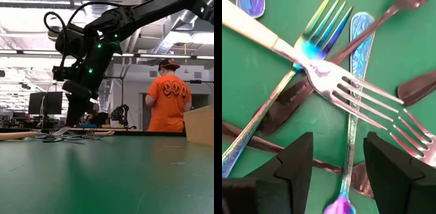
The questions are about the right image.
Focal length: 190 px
The gripper is lined up with the cream-handled fork at pixel x=324, y=75 once it moves 7mm left and 27mm up.
The gripper is lined up with the iridescent rainbow fork at pixel x=262, y=111 once it moves 52mm left and 4mm up.
Looking down the gripper's axis, the fingertips are behind the cream-handled fork at pixel x=324, y=75 by 48mm.
Depth-wise, along the approach, the iridescent rainbow fork at pixel x=262, y=111 lies in front of the fingers by 33mm.
